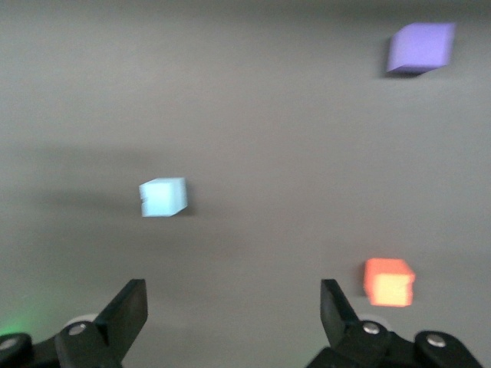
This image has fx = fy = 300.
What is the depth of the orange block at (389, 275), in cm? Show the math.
Real size ≈ 8.8 cm
Opposite edges: (389, 258), (389, 306)
Size in the image = 306 - 258 = 48 px
Distance from the camera = focal length · real size / size in the image = 300 · 8.8 / 48 = 55.0 cm
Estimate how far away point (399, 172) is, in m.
0.55
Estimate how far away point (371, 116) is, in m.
0.53
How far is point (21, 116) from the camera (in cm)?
61.7
